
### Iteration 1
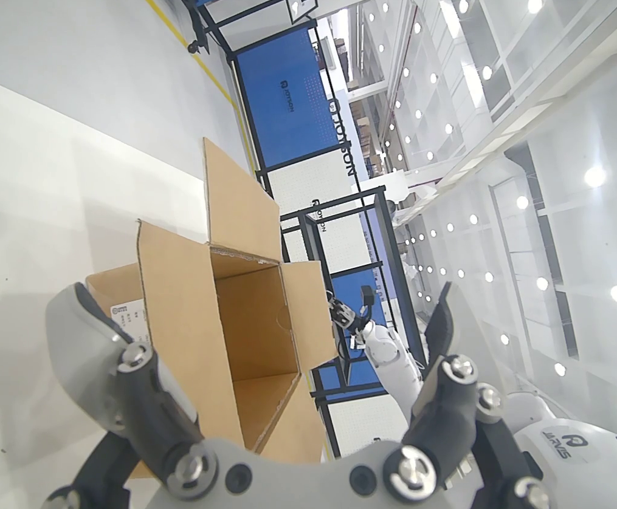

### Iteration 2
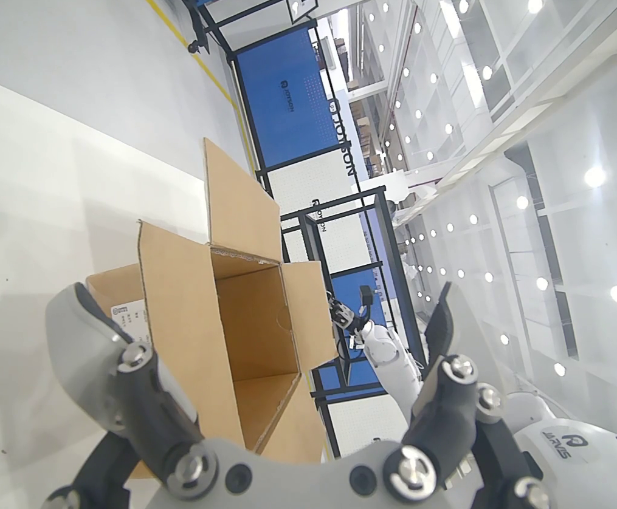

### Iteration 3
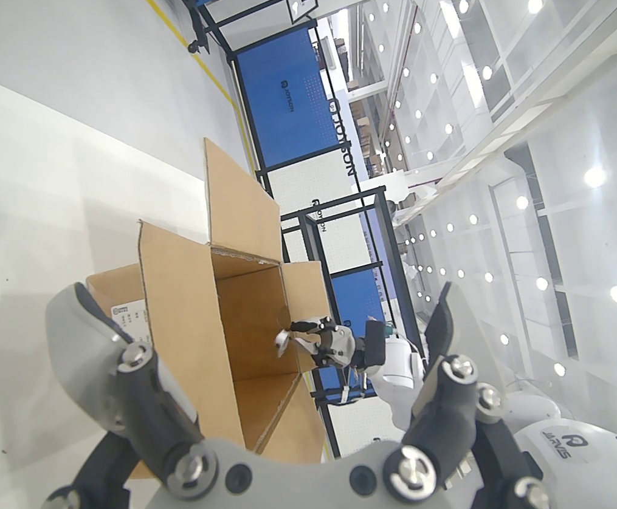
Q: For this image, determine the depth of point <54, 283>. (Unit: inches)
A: 11.1 in
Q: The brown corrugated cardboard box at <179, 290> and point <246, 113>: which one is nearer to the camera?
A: the brown corrugated cardboard box at <179, 290>
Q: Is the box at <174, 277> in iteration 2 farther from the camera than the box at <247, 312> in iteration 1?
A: no
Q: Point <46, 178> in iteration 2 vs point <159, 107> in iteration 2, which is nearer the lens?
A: point <46, 178> in iteration 2
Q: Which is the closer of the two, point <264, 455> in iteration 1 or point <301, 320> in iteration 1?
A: point <264, 455> in iteration 1
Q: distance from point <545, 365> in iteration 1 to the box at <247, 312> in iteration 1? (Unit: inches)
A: 228.2 in
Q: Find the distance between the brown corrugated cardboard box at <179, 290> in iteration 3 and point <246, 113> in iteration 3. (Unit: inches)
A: 144.4 in
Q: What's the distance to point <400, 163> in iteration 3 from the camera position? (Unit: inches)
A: 238.7 in
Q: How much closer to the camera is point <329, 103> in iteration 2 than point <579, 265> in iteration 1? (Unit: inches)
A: 24.2 in
